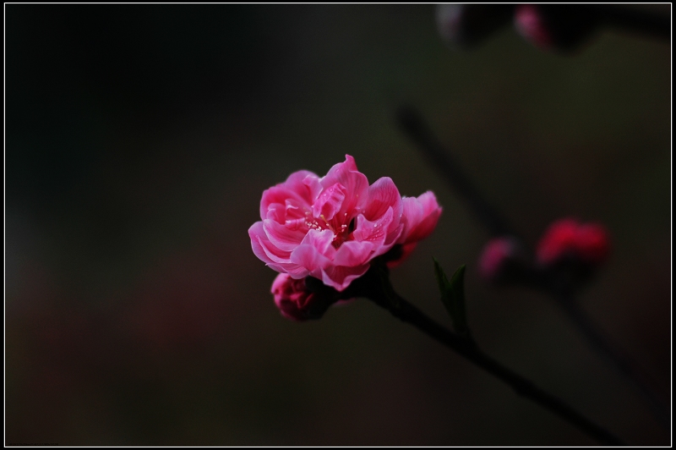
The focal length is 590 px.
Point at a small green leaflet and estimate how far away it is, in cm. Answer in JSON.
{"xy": [453, 297], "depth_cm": 10.4}
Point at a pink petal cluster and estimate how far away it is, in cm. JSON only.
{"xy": [336, 224], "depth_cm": 10.8}
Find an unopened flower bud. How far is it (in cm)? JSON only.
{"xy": [556, 24], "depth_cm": 15.6}
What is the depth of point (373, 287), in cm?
10.4
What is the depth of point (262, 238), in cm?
10.4
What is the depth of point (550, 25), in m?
0.156
